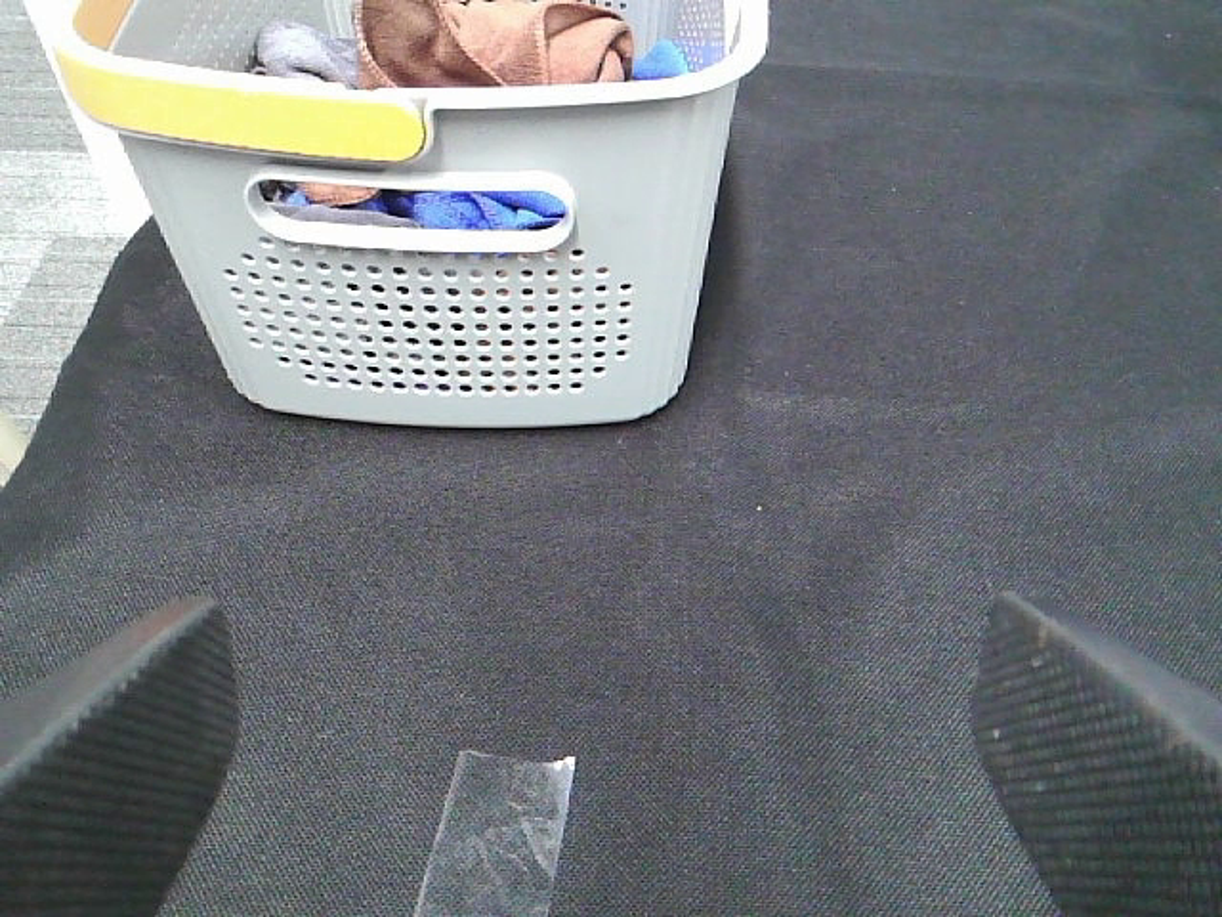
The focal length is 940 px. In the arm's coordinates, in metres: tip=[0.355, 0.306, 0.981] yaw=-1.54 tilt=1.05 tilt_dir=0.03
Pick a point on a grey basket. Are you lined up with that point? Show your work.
Grey basket: at (459, 325)
Spot straight below the gripper: below the picture
Gap right in the picture ≈ -0.061 m
Gap up in the picture ≈ 0.239 m
Picture right, in the arm's axes = (cos(yaw), sin(yaw)) = (cos(-1.54), sin(-1.54)) = (0.031, -1.000)
Picture up, in the arm's axes = (-sin(yaw), cos(yaw)) = (1.000, 0.031)
Move = gap right · picture right + gap up · picture up = -0.061 · (0.031, -1.000) + 0.239 · (1.000, 0.031) = (0.237, 0.068) m
Goal = tip + move = (0.355, 0.306) + (0.237, 0.068) = (0.592, 0.374) m
Distance to move = √(0.237² + 0.068²) = 0.247 m
Lined up (within 0.02 m)? 0.247 ≥ 0.02, so no
